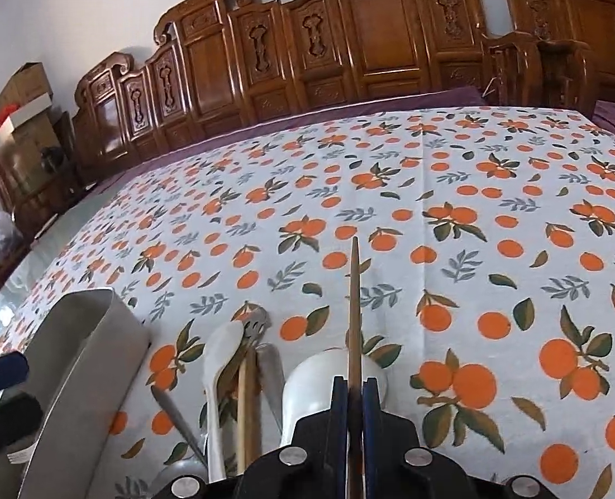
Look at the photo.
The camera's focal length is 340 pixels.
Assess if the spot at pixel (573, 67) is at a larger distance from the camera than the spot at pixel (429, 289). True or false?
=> True
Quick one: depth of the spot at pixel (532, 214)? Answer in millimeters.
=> 255 mm or so.
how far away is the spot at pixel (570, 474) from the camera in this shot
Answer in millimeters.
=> It's roughly 99 mm from the lens.
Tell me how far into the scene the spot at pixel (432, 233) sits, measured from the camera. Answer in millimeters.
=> 271 mm.
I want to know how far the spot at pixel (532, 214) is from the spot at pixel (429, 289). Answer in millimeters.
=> Estimated: 132 mm.
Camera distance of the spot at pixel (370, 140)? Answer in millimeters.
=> It's about 480 mm away.
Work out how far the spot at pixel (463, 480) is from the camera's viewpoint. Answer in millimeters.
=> 58 mm.
